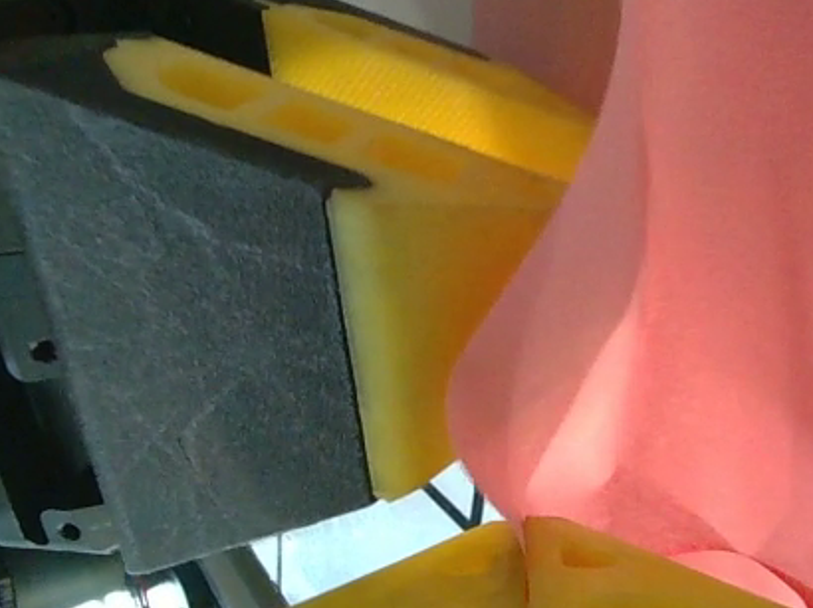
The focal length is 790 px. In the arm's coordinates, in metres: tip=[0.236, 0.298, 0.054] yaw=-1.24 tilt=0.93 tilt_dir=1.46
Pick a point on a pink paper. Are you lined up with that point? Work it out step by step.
Pink paper: pixel (712, 367)
Going straight down, the gripper lands at: (738, 473)
Error right in the picture ≈ -0.005 m
Error up in the picture ≈ 0.016 m
Picture right, in the arm's axes = (cos(yaw), sin(yaw)) = (cos(-1.24), sin(-1.24)) = (0.325, -0.946)
Picture up, in the arm's axes = (-sin(yaw), cos(yaw)) = (0.946, 0.325)
Move = error right * picture right + error up * picture up = -0.005 * (0.325, -0.946) + 0.016 * (0.946, 0.325) = (0.014, 0.010) m
Target = tip + move = (0.236, 0.298) + (0.014, 0.010) = (0.250, 0.308) m
Distance to move = sqrt(0.014^2 + 0.010^2) = 0.017 m
Lined up (within 0.02 m)? 0.017 < 0.02, so yes
